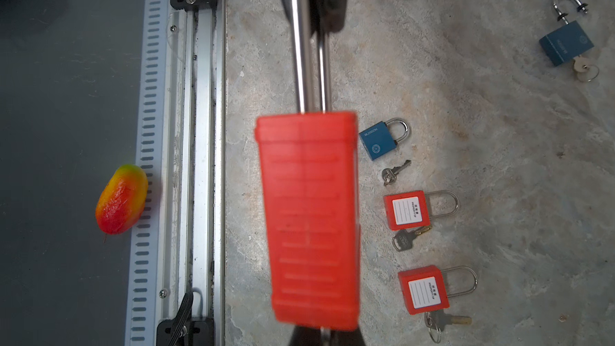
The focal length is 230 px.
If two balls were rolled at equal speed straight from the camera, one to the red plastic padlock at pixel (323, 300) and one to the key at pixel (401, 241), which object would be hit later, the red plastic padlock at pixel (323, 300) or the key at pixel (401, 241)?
The key
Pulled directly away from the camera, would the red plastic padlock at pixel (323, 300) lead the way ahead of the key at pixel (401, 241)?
No
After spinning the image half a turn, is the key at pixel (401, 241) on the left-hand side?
Yes
